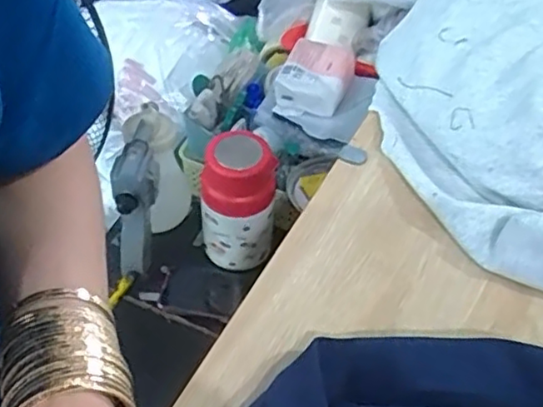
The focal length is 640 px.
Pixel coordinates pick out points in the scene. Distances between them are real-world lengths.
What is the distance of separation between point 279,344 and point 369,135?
0.777 feet

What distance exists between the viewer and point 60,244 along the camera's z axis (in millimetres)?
311

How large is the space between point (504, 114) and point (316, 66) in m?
0.53

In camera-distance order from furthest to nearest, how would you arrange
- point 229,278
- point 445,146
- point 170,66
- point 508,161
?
1. point 170,66
2. point 229,278
3. point 445,146
4. point 508,161

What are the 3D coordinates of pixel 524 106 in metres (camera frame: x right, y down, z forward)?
(0.188, -0.073, 0.485)

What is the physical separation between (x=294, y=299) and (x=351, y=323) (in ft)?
0.14

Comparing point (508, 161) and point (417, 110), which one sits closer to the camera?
point (508, 161)

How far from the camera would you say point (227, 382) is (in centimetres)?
41.3

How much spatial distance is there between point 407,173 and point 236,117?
467 mm

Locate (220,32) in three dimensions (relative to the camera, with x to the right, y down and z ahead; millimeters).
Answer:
(-123, -411, 1531)

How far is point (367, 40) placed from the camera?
40.27 inches

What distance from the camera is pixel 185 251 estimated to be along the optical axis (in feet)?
3.13

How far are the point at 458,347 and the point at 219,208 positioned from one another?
1.535 feet

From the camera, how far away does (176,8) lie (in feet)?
5.11

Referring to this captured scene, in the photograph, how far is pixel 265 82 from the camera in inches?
40.54

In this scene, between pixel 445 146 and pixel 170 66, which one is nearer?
pixel 445 146

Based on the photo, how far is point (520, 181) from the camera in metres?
0.49

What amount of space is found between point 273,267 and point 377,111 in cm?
20.9

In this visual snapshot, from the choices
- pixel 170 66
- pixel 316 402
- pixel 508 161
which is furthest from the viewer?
pixel 170 66

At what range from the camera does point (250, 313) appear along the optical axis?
0.46 metres

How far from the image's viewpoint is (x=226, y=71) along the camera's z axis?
3.322 ft

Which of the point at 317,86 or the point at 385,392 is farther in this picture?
the point at 317,86

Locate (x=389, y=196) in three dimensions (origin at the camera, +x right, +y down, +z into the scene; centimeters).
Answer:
(9.8, -0.6, 53.7)
